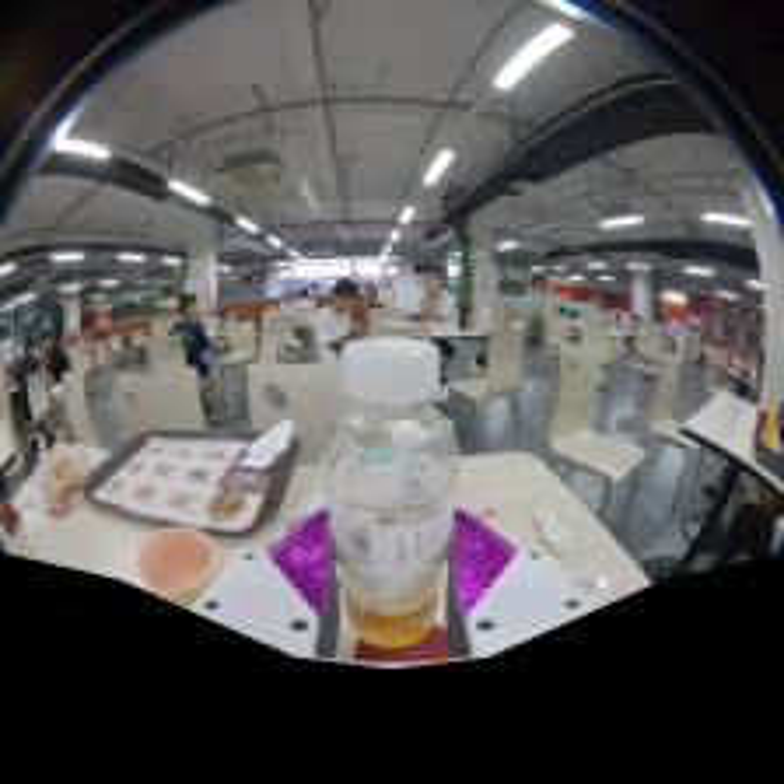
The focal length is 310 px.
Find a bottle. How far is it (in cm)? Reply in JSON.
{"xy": [390, 467], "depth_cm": 9.6}
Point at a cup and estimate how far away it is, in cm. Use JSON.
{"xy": [176, 565], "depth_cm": 20.0}
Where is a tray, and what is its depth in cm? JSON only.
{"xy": [281, 470], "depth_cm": 43.1}
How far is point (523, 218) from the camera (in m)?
6.166
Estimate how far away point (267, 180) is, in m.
3.458
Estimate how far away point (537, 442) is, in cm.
228.4
